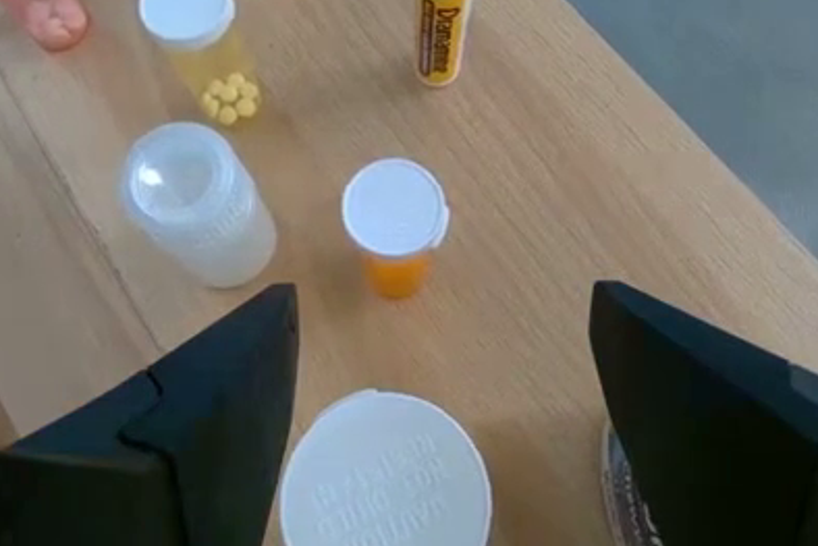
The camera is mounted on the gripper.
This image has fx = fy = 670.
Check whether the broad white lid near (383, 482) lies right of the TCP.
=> No
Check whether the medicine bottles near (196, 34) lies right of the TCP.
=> No
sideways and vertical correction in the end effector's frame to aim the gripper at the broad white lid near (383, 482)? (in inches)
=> Left 0.5in / down 2.1in
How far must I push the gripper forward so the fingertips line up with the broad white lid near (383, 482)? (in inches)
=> 0.7in
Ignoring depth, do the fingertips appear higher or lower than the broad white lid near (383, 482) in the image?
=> Higher
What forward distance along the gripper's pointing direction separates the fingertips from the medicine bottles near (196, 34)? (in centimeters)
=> 9.7cm
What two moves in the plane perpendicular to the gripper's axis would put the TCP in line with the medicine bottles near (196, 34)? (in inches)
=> Left 2.6in / up 1.2in
